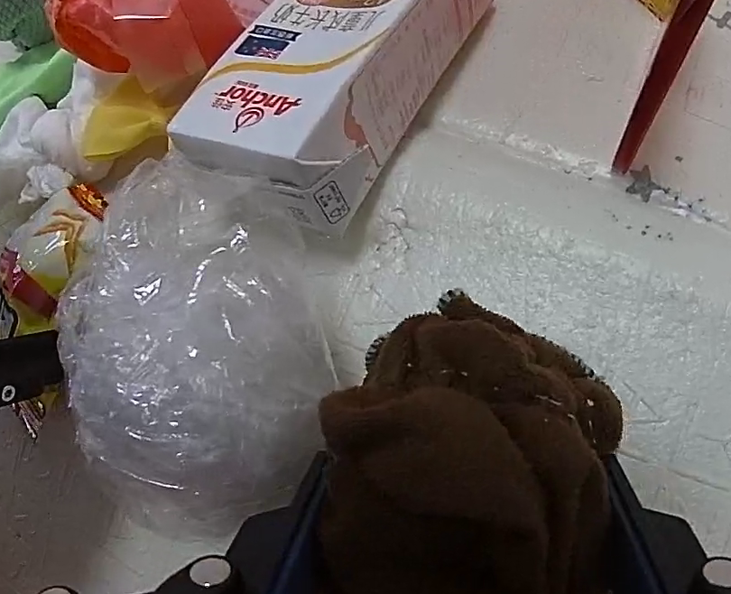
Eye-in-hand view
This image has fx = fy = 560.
1. If you stretched a string from the spot at pixel (52, 348) straight to the brown cloth @ (467, 469), how long would it be? (Unit: cm) Answer in a sentence.
As the crow flies, the spot at pixel (52, 348) to the brown cloth @ (467, 469) is 13.4 cm.
2. Find the real distance, not the image one, between the spot at pixel (179, 466) and the spot at pixel (165, 313). (Unit: cm) Answer in a sentence.
Measured point to point, the spot at pixel (179, 466) and the spot at pixel (165, 313) are 3.2 cm apart.
3. Find the depth of the spot at pixel (179, 466). (Unit: cm) Answer in a sentence.
The distance between the camera and the spot at pixel (179, 466) comes out to 10.9 cm.
